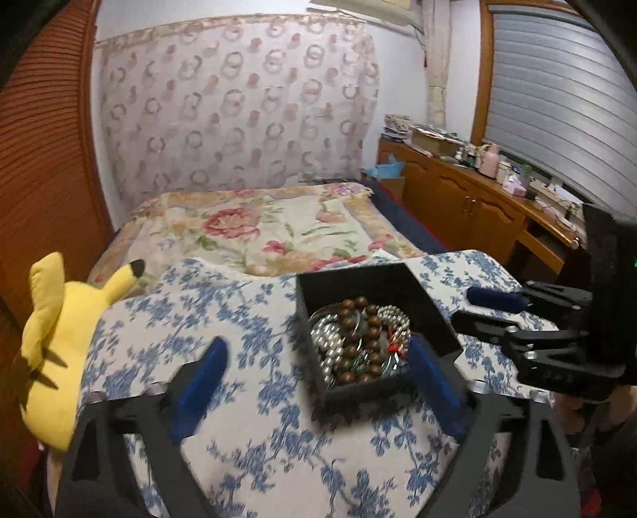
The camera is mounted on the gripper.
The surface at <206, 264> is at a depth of 71.6cm.
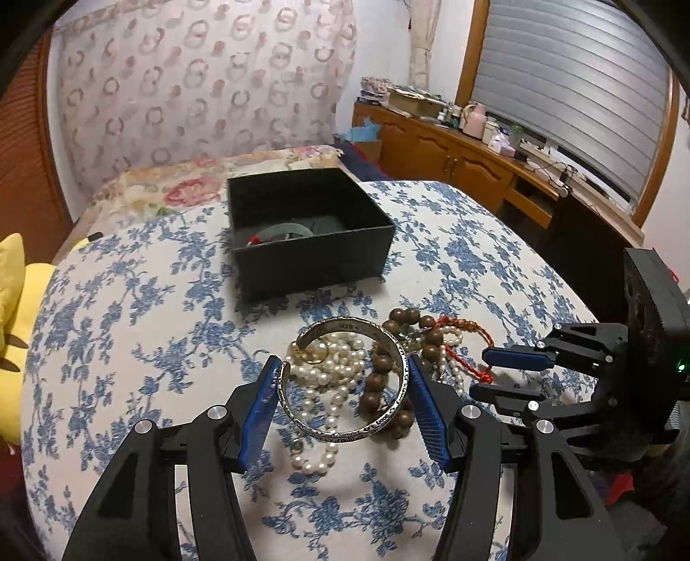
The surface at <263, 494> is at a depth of 11.5cm.
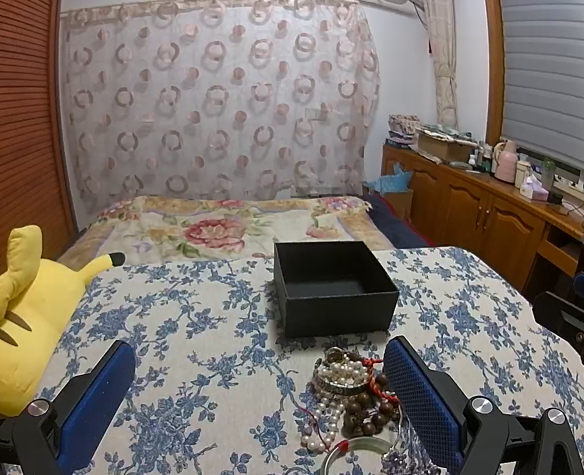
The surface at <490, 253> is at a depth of 138.3cm.
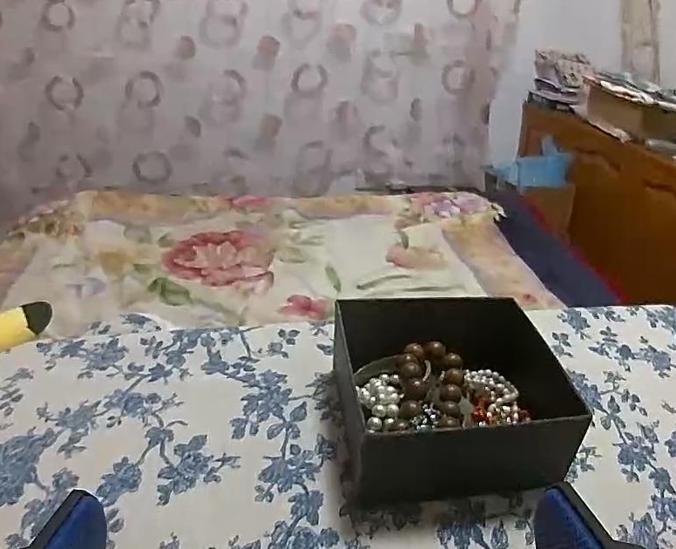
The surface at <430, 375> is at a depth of 32.8cm.
